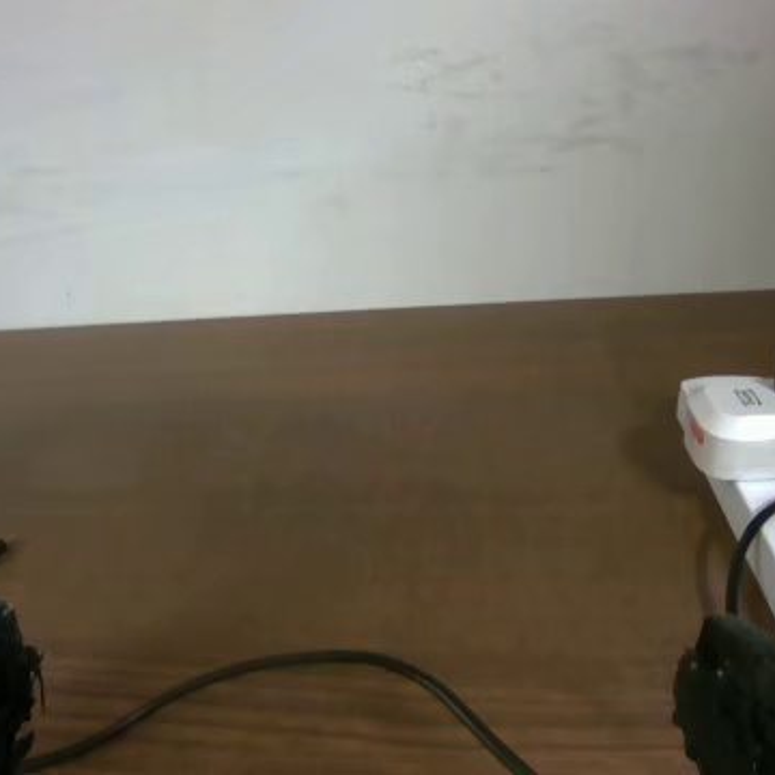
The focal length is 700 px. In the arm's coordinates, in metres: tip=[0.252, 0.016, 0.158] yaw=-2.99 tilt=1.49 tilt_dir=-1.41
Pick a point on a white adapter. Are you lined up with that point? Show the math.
White adapter: pixel (763, 433)
Where the gripper would land if lowered straight down: below the picture
Gap right in the picture ≈ 0.175 m
Gap up in the picture ≈ 0.212 m
Picture right, in the arm's axes = (cos(yaw), sin(yaw)) = (cos(-2.99), sin(-2.99)) = (-0.989, -0.151)
Picture up, in the arm's axes = (-sin(yaw), cos(yaw)) = (0.151, -0.989)
Move = gap right × picture right + gap up × picture up = 0.175 × (-0.989, -0.151) + 0.212 × (0.151, -0.989) = (-0.141, -0.236) m
Target = tip + move = (0.252, 0.016) + (-0.141, -0.236) = (0.111, -0.220) m
Length of the move = √((-0.141)² + (-0.236)²) = 0.275 m
Lined up (within 0.02 m)? 0.275 ≥ 0.02, so no
